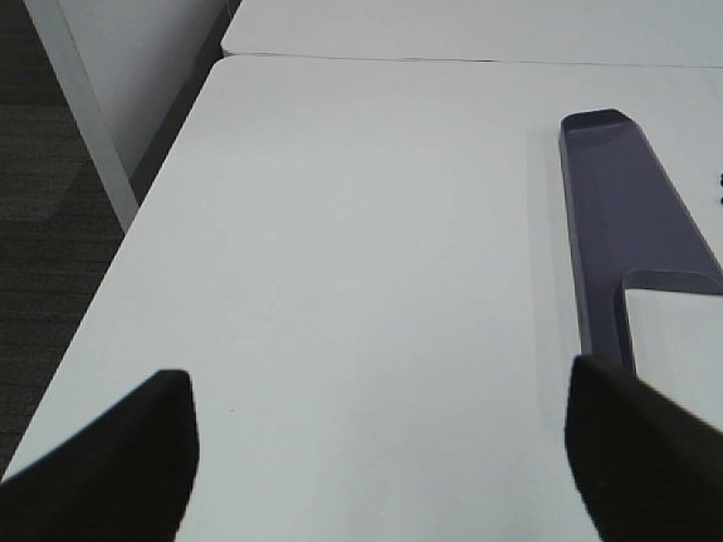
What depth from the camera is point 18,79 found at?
197.8cm

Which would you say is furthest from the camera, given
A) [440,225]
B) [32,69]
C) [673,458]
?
[32,69]

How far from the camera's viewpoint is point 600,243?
0.484 metres

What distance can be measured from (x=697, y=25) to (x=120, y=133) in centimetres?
63.7

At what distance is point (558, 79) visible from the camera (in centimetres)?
63.0

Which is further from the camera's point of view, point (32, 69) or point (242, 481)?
point (32, 69)

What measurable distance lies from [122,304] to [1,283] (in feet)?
3.865

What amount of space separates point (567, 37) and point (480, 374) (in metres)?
0.456

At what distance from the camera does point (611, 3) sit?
73.2 centimetres

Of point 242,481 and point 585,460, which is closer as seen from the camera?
point 585,460

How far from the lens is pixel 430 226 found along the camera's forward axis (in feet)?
1.645

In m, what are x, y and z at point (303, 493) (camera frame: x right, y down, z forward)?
(-0.033, 0.128, 0.367)

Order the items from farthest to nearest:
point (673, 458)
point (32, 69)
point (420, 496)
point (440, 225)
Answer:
1. point (32, 69)
2. point (440, 225)
3. point (420, 496)
4. point (673, 458)

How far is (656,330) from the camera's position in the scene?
1.415 ft

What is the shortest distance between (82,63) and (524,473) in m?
0.464

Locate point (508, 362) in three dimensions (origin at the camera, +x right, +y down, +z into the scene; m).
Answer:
(0.099, 0.061, 0.417)

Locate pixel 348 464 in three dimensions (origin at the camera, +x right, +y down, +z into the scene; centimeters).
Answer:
(-0.7, 11.5, 37.7)

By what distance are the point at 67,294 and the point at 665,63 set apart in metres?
1.276

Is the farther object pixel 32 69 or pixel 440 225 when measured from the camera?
pixel 32 69

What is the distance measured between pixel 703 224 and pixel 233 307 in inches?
14.77

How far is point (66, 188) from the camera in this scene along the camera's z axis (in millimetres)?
1649

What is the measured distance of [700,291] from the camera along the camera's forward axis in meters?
0.451

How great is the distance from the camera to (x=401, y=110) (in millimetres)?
606
